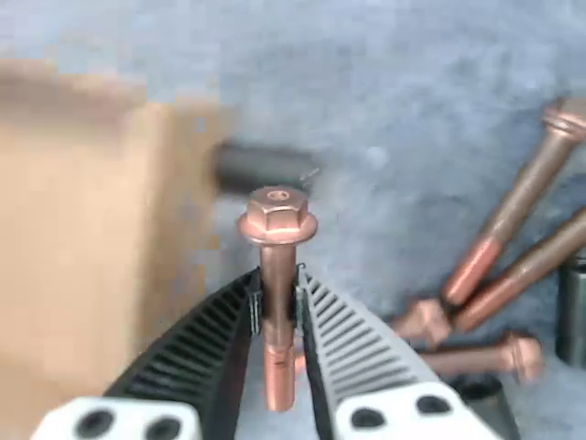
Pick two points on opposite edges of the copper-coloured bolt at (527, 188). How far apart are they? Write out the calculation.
Physical span ≈ 7.1 cm
Endpoints: (463, 302), (580, 98)
Apparent span = √((580 - 463)² + (302 - 98)²) = 235 px
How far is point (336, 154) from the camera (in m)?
0.14
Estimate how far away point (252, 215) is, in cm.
11.1
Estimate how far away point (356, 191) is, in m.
0.14
